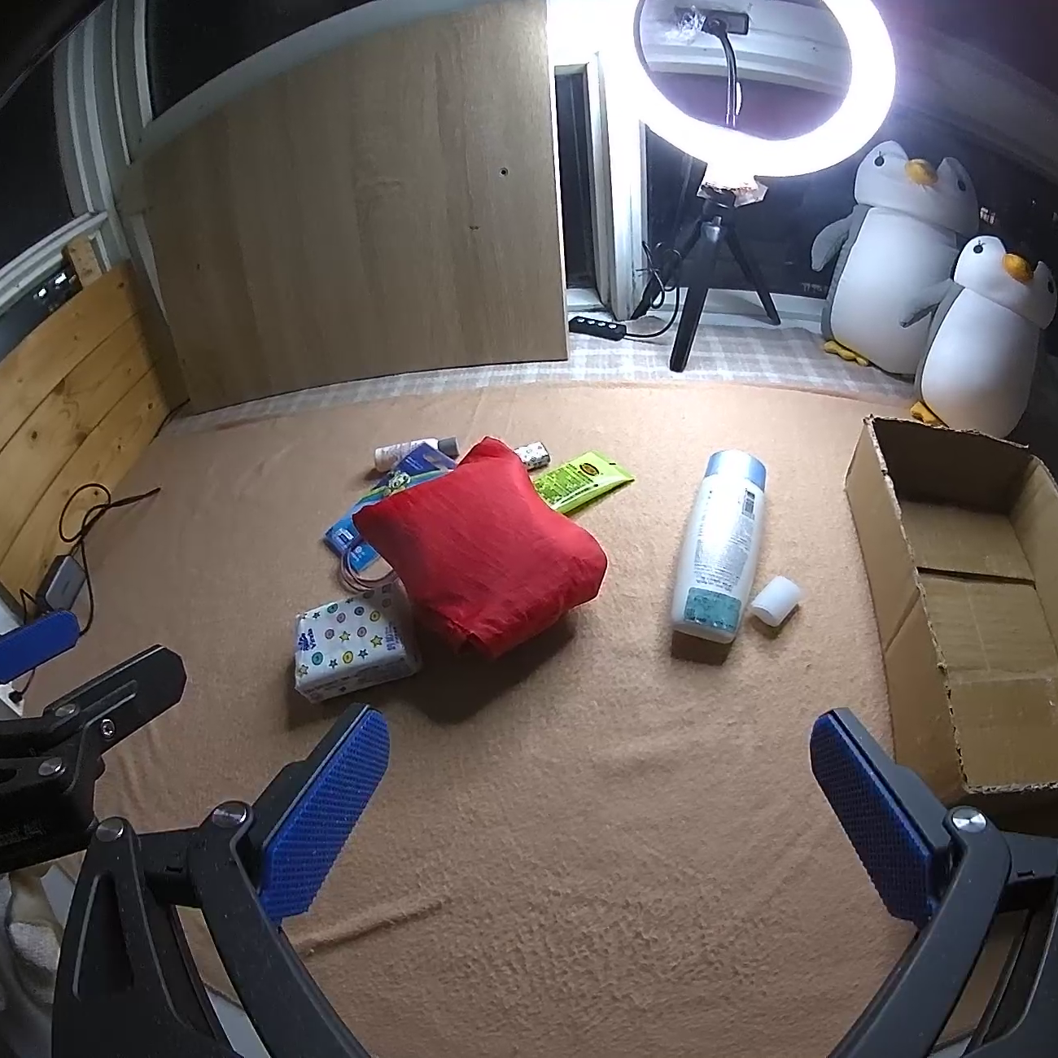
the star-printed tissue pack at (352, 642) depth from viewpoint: 26.1 cm.
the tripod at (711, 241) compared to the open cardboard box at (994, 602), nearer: The open cardboard box.
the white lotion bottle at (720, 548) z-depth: 29.1 cm.
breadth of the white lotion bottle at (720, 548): 4.7 cm.
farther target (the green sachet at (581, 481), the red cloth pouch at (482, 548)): The green sachet.
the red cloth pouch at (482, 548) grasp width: 9.4 cm.
